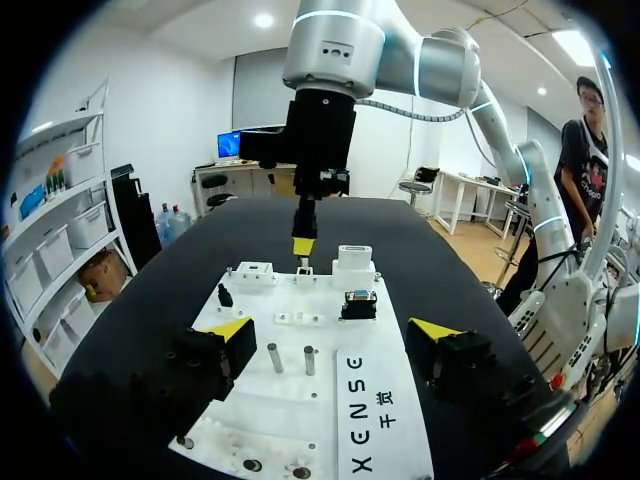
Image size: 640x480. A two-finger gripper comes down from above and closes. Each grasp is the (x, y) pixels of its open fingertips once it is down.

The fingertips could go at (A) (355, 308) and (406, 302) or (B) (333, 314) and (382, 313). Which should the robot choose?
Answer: B

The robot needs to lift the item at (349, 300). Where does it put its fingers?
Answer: [[328, 316], [385, 311]]

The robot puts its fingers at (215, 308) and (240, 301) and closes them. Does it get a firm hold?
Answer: Yes

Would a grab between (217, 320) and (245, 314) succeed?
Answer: No

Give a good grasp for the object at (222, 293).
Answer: [[208, 307], [247, 302]]

